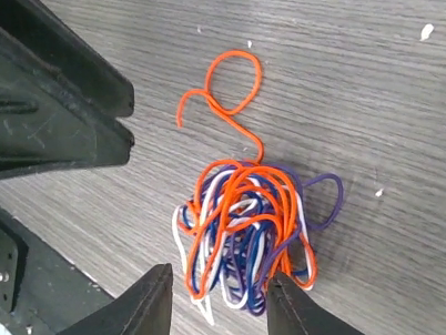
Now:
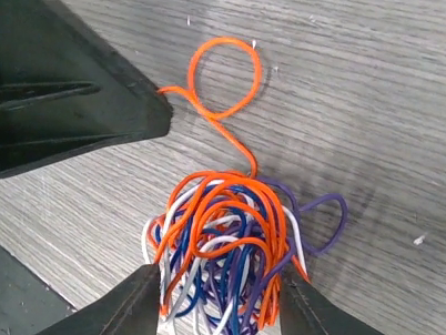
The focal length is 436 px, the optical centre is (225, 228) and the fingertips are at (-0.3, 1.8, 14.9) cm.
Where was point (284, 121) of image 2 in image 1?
[275, 104]
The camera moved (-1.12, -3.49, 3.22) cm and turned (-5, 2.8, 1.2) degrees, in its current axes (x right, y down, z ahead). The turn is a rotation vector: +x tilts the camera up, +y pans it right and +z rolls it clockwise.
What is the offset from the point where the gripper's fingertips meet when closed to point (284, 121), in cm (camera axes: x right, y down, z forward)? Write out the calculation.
In image 1: (275, 104)
Lens distortion: small
Without the rotation = (275, 104) rotated by (5, -2.8, -1.2) degrees = (252, 62)
Shift in y = 62 - 121 = -59 px
Pixels from centre = 62 - 228 = -166 px
Depth = (focal length · move down - pixels from centre · move ahead) / shift = (436 · (-3.49) - (-166) · 3.22) / (-59) = (-1521.64 - (-534.52)) / (-59) = -987.12 / (-59) = 16.7 cm
Right of the camera = (x - centre x) · depth / focal length = (284 - 225) · 16.7 / 436 = 2.3 cm
Down from the camera = (y - centre y) · depth / focal length = (121 - 228) · 16.7 / 436 = -4.1 cm
Offset = (right, down, depth) - fingertips = (2.3, -4.1, 16.7) - (-0.3, 1.8, 14.9) = (2.6, -5.9, 1.8) cm
Between the fingers? no
